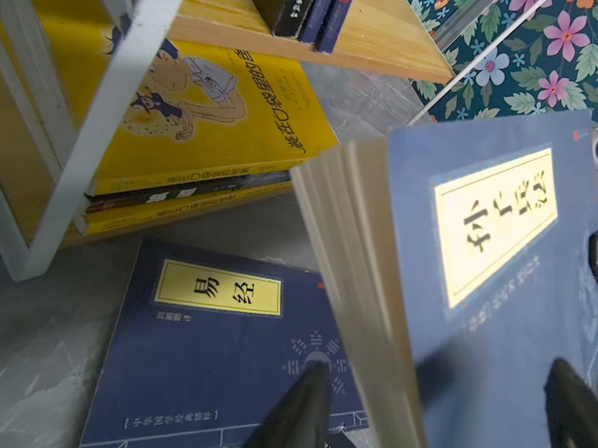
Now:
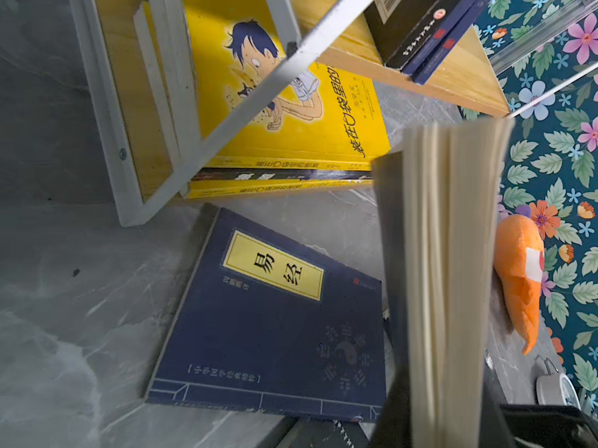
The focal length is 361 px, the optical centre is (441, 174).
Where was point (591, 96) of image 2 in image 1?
[544, 51]
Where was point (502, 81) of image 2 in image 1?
[451, 51]
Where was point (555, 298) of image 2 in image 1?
hidden
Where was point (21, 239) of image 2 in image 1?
out of view
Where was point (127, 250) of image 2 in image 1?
[26, 307]
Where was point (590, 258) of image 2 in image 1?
hidden
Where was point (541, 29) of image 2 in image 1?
out of view
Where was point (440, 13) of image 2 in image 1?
out of view
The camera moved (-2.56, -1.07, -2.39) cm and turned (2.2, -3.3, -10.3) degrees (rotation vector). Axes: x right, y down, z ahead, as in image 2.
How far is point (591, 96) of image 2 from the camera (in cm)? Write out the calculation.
Match in image 1: (544, 51)
Lens distortion: small, but non-square pixels can throw off triangulation
Depth ≈ 81.0 cm
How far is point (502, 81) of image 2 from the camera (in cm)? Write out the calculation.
Match in image 1: (451, 51)
Lens distortion: small, but non-square pixels can throw off triangulation
Depth ≈ 91.5 cm
